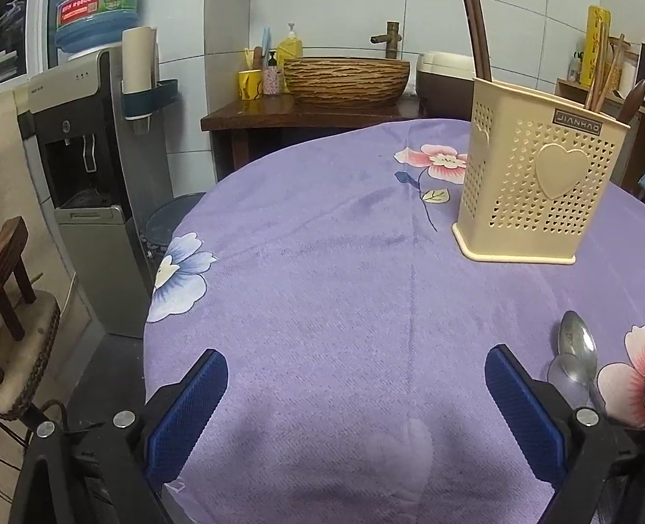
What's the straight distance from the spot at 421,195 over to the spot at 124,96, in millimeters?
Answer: Roughly 738 mm in a straight line.
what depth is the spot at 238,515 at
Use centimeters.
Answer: Estimated at 11.9 cm.
